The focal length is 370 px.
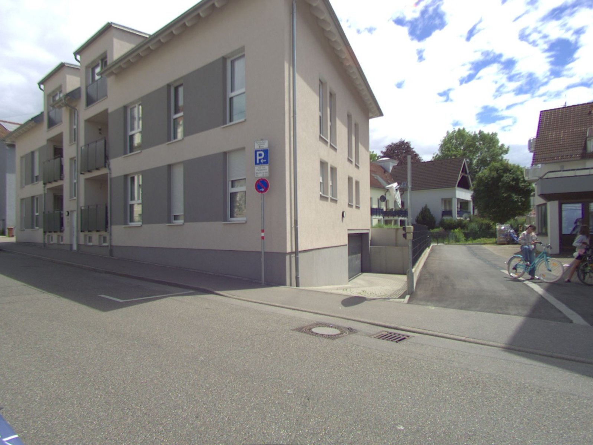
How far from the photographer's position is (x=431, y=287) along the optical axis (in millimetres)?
8841

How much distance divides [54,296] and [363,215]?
1502 centimetres

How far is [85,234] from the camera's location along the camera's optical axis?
17.8 m

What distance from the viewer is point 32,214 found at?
76.9 feet

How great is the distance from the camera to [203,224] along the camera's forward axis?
38.9 ft

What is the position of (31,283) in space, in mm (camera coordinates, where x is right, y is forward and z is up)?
(-7504, 10038, -1673)

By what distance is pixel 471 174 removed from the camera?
5475cm

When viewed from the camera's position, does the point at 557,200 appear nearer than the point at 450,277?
No

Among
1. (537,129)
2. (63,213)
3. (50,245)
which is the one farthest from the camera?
(537,129)

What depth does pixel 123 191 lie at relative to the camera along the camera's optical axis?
1533 centimetres

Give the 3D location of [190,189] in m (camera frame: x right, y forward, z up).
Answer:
(-3.57, 12.28, 1.07)

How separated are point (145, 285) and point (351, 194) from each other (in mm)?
10573

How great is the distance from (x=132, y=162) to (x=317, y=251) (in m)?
8.55

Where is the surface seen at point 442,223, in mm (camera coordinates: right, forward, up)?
(19062, 49753, -89)

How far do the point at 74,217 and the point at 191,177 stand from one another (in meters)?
11.0

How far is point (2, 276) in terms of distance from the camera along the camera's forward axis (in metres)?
11.1

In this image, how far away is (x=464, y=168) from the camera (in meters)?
54.8

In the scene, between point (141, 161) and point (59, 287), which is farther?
point (141, 161)

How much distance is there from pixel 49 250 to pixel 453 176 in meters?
48.1

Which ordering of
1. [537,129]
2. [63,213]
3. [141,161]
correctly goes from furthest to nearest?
[537,129]
[63,213]
[141,161]

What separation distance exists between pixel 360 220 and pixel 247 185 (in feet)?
32.3

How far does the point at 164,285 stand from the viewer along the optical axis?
33.0 ft
